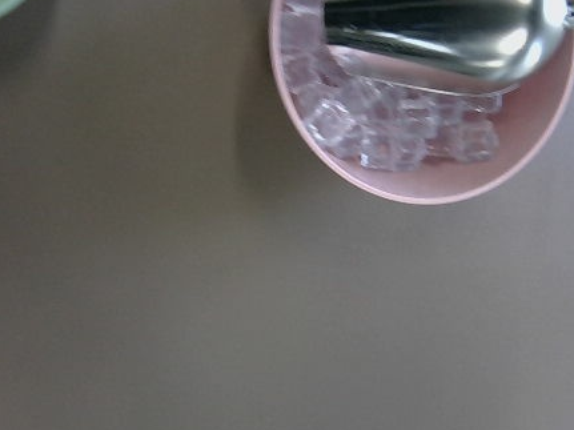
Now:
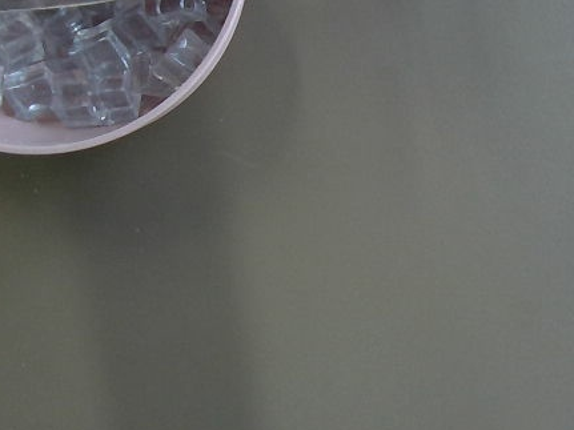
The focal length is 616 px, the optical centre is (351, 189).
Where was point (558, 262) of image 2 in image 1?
[571, 281]
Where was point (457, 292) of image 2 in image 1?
[506, 293]
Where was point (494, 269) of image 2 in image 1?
[532, 280]
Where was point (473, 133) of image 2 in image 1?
[542, 181]
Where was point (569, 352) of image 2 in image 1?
[563, 343]
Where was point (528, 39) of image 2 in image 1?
out of view
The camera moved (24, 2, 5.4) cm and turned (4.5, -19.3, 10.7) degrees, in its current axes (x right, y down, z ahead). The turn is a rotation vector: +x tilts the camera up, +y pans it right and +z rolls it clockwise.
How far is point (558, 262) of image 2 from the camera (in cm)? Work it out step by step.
Match in image 1: (571, 281)
Lens distortion: small
Corrected for the turn = (571, 281) rotated by (-4.5, 19.3, -10.7) degrees = (877, 282)
Disparity in x = 877 - 558 = 319 px
Pixels from centre = 877 - 351 = 526 px
Depth = (focal length × move right - pixels from centre × move ahead) / disparity = (616 × 24 - 526 × 5.4) / 319 = (14784 - 2840.4) / 319 = 11943.6 / 319 = 37.4 cm
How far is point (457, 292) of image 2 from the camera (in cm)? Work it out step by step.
Match in image 1: (506, 293)
Lens distortion: small
Corrected for the turn = (506, 293) rotated by (-4.5, 19.3, -10.7) degrees = (788, 307)
Disparity in x = 788 - 457 = 331 px
Pixels from centre = 788 - 351 = 437 px
Depth = (focal length × move right - pixels from centre × move ahead) / disparity = (616 × 24 - 437 × 5.4) / 331 = (14784 - 2359.8) / 331 = 12424.2 / 331 = 37.5 cm
